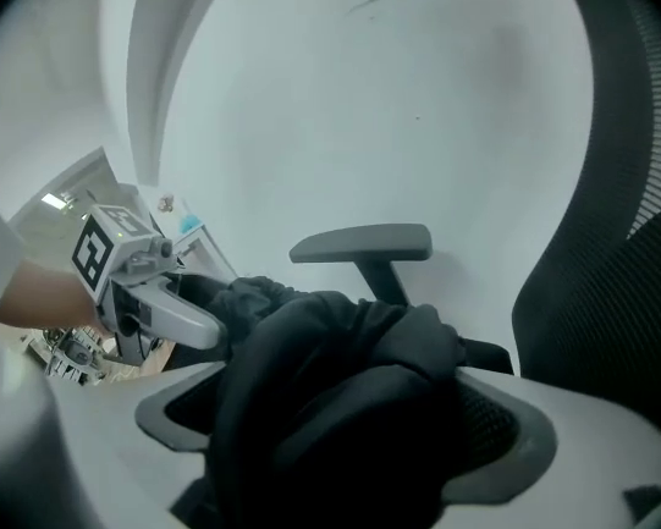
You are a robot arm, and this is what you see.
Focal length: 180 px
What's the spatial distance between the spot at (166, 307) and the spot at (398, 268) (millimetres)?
Approx. 399mm
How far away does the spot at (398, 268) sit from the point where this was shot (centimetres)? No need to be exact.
Approx. 40cm
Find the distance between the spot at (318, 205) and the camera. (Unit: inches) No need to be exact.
Approx. 17in
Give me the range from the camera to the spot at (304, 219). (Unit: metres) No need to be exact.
Approx. 0.48m
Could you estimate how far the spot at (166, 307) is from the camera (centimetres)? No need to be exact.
Approx. 9cm
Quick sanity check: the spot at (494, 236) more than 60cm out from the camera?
No
